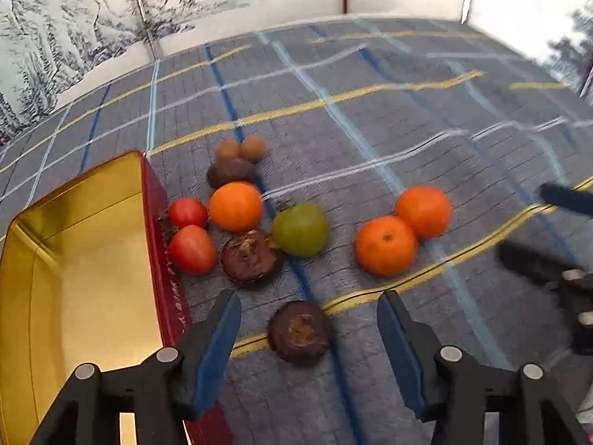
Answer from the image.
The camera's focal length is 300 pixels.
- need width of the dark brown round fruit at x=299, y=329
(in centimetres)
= 3.6
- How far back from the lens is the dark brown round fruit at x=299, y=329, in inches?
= 6.1
